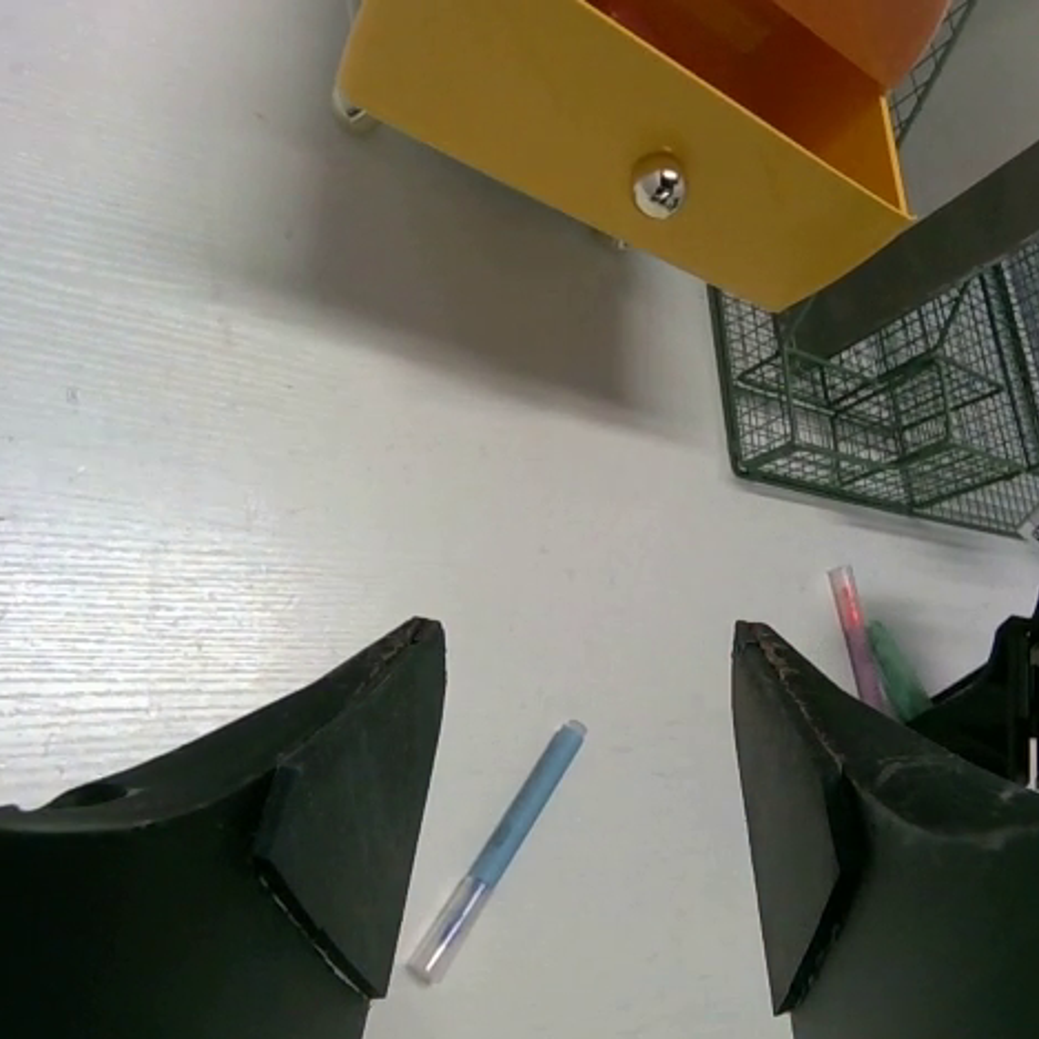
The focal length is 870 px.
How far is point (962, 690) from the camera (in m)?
0.49
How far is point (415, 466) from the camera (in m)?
0.39
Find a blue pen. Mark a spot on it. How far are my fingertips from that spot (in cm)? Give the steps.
Where the fingertips would meet: pixel (585, 638), depth: about 14.9 cm
Blue pen: pixel (468, 898), depth: about 33.9 cm
Forward = object depth - fingertip depth = 33.9 - 14.9 = 19.0 cm
Right of the fingertips: about -5.3 cm
Down from the fingertips: about 12.3 cm
Distance = sqrt(forward^2 + right^2 + down^2) = sqrt(19.0^2 + (-5.3)^2 + 12.3^2) = 23.2 cm
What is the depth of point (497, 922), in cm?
34.7
